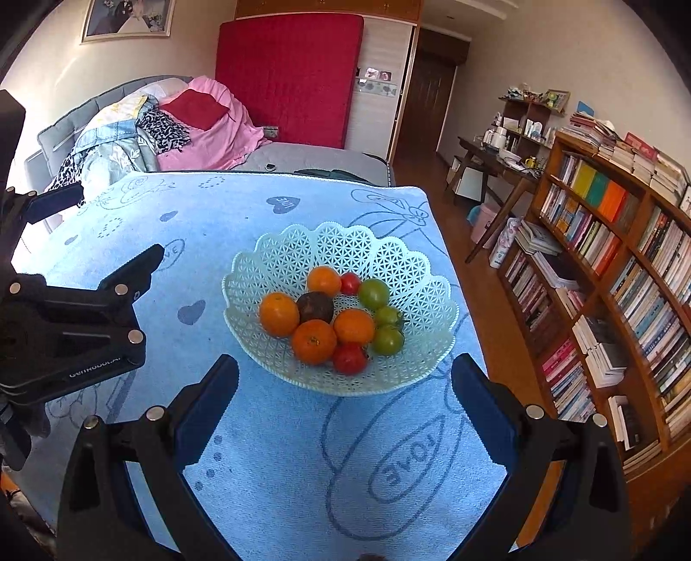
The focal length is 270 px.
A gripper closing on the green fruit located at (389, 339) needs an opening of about 2.7 centimetres.
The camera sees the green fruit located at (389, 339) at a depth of 23.1 centimetres.
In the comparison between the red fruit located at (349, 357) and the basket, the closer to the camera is the red fruit.
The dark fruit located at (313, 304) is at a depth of 24.6 centimetres.
